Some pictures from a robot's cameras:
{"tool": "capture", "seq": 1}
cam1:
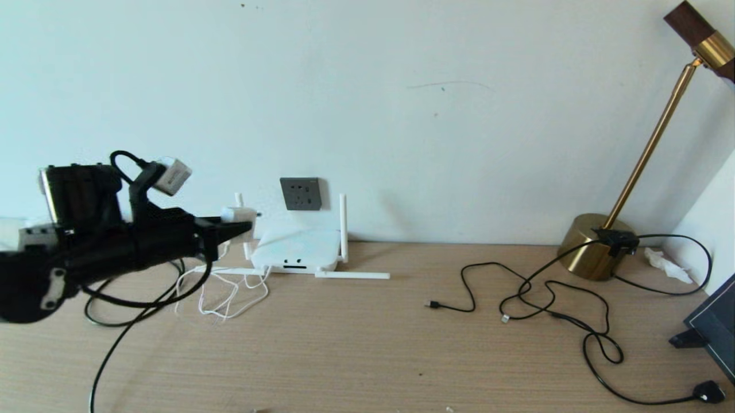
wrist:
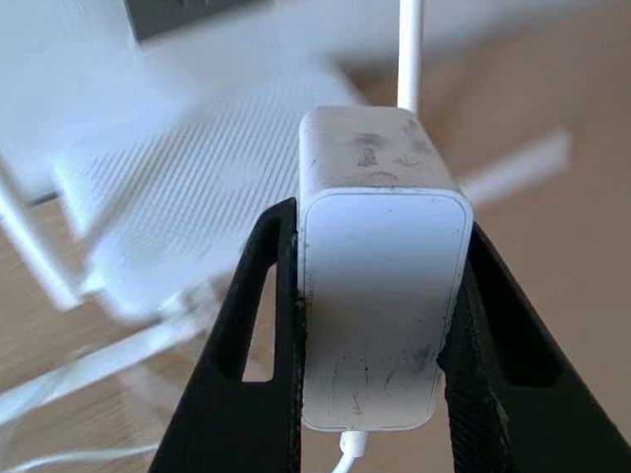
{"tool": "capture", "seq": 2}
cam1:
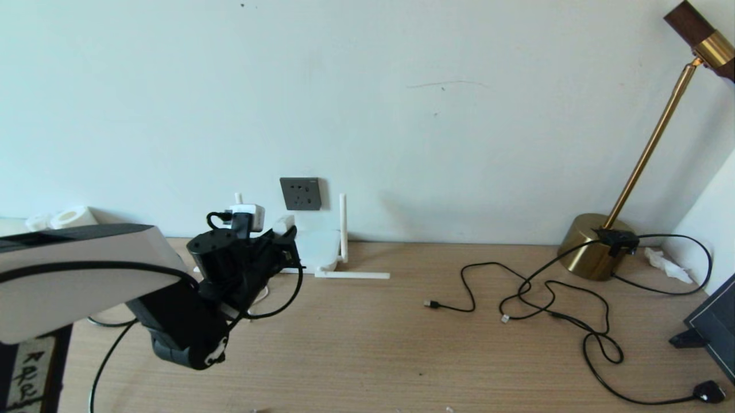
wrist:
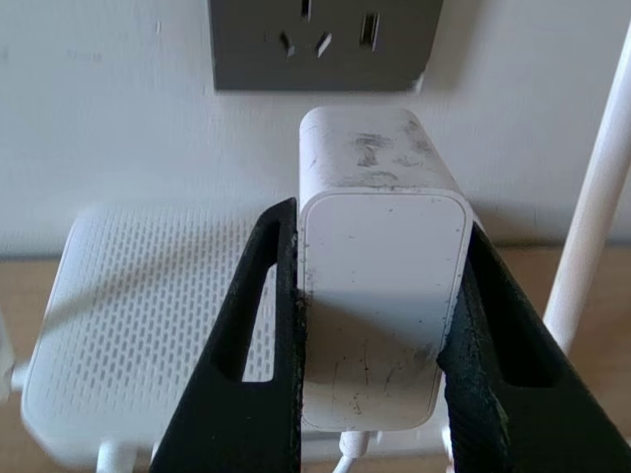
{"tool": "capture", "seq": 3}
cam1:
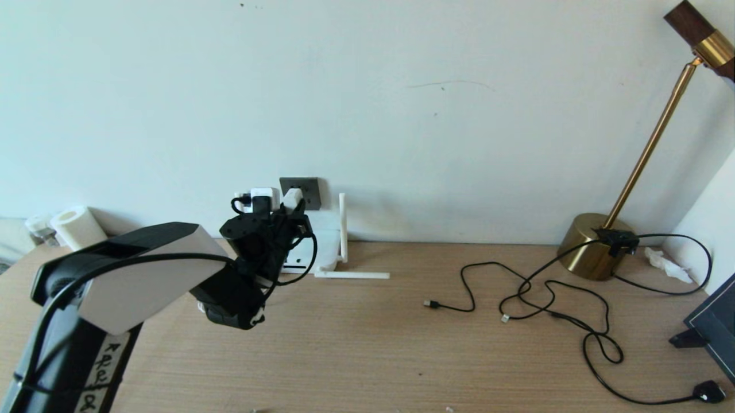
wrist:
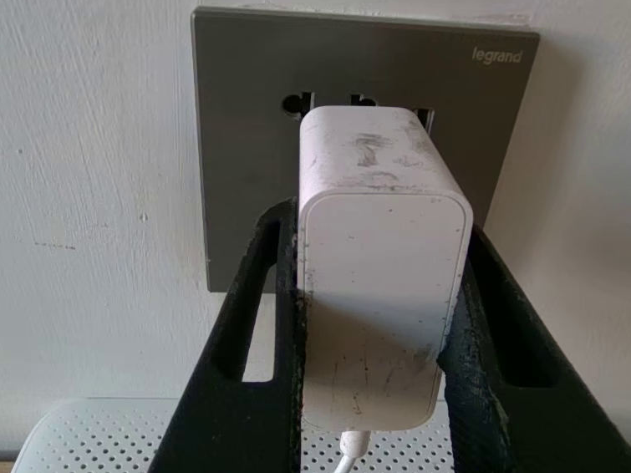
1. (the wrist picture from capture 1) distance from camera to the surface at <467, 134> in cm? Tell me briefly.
Approximately 40.6 centimetres.
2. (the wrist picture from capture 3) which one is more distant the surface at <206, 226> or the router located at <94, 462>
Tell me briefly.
The farther one is the router located at <94, 462>.
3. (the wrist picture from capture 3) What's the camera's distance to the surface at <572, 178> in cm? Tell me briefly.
Looks like 17.3 centimetres.
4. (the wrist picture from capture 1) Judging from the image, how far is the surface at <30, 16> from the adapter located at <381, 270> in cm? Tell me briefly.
The distance is about 25.2 centimetres.
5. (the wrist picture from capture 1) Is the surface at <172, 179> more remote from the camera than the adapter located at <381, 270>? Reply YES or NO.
YES
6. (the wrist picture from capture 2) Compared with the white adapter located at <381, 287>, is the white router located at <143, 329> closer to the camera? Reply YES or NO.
NO
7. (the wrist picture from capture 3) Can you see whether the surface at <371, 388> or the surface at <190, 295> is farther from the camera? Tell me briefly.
The farther one is the surface at <190, 295>.
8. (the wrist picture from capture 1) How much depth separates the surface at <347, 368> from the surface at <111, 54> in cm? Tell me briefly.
Close to 19.7 centimetres.
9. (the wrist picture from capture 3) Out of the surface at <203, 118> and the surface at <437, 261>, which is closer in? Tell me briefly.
The surface at <437, 261> is nearer.
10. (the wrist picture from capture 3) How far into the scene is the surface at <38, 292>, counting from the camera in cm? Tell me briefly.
18.7 centimetres from the camera.
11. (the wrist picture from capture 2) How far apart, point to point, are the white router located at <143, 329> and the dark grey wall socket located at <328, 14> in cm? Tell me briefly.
My estimate is 14.4 centimetres.
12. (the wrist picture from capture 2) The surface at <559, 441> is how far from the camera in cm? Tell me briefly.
Looks like 7.0 centimetres.
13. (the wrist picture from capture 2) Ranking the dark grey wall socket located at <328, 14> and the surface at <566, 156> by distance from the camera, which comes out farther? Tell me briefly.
the surface at <566, 156>
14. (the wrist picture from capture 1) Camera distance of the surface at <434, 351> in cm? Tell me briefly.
10.3 centimetres.
